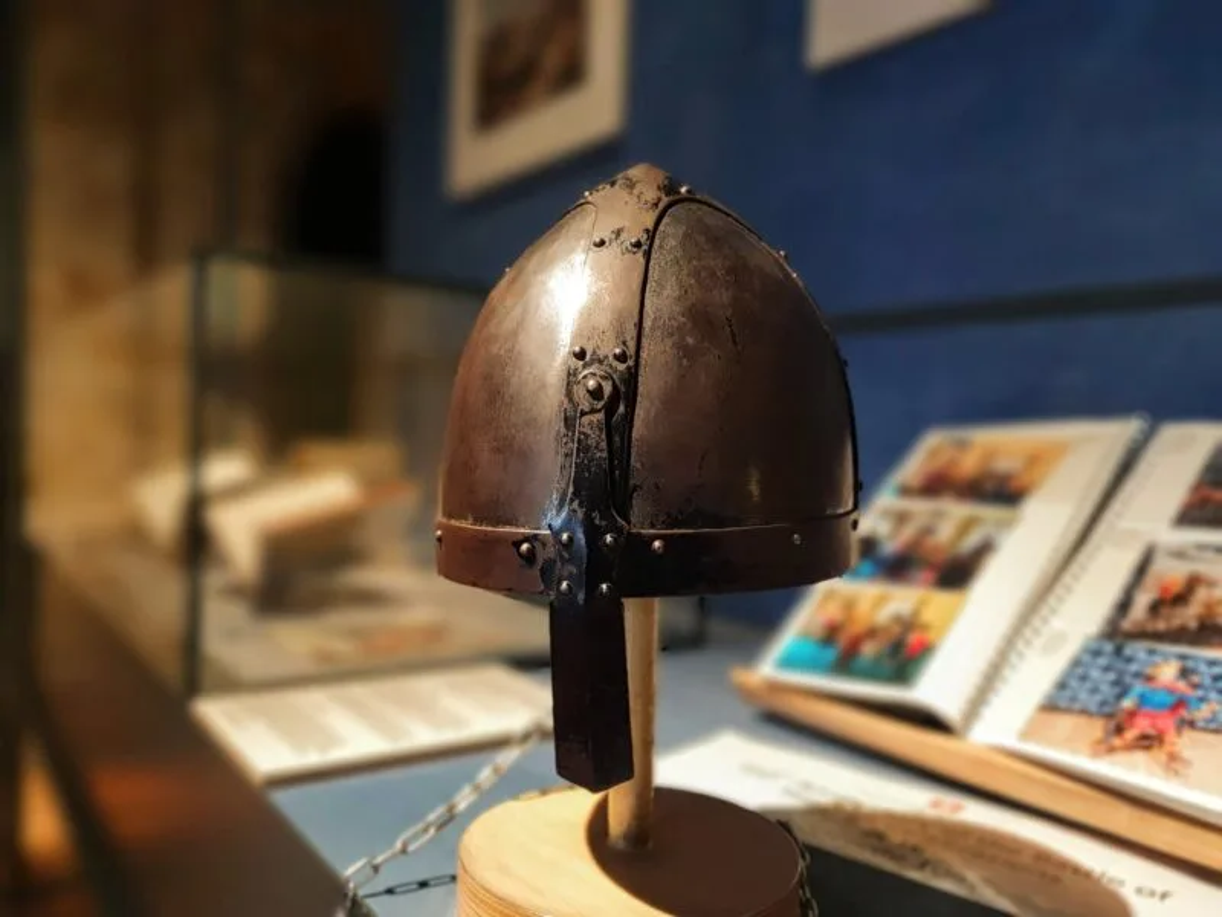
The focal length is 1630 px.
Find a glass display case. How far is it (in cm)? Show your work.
Position in the image: (278, 479)
Edges: (81, 327), (677, 644)
Apparent span = √((677 − 81)² + (644 − 327)²) = 675 px
Actual span ≈ 54.6 cm
Distance = focal length × actual span / apparent span = 1630 × 54.6 / 675 = 131.8 cm
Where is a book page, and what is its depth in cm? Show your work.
Position in the image: (949, 563)
Edges: (814, 688), (1138, 419)
Apparent span = √((1138 − 814)² + (688 − 419)²) = 421 px
Actual span ≈ 26.7 cm
Distance = focal length × actual span / apparent span = 1630 × 26.7 / 421 = 103.4 cm
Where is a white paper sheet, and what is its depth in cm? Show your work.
Position in the image: (371, 720)
Edges: (213, 735), (549, 699)
Apparent span = √((549 − 213)² + (735 − 699)²) = 338 px
Actual span ≈ 22.3 cm
Distance = focal length × actual span / apparent span = 1630 × 22.3 / 338 = 107.5 cm
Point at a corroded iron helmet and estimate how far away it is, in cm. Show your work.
Position in the image: (643, 436)
Edges: (565, 775), (698, 197)
Apparent span = √((698 − 565)² + (775 − 197)²) = 593 px
Actual span ≈ 27.1 cm
Distance = focal length × actual span / apparent span = 1630 × 27.1 / 593 = 74.5 cm
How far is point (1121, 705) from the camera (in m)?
0.890
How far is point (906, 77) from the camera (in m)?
1.227
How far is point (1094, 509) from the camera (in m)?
1.013
